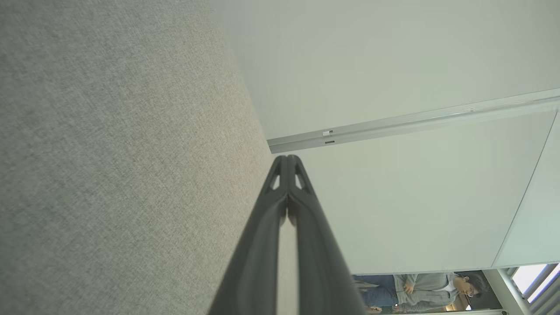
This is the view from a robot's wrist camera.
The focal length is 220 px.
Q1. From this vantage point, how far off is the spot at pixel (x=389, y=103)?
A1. Approximately 67.7 centimetres.

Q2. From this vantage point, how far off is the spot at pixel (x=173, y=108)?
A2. Approximately 20.2 centimetres.

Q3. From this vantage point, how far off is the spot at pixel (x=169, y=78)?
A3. Approximately 20.5 centimetres.

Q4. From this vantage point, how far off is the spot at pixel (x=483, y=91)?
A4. Approximately 60.8 centimetres.

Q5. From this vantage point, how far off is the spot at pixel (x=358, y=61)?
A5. Approximately 62.2 centimetres.

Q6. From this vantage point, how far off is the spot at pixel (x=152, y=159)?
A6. Approximately 17.1 centimetres.

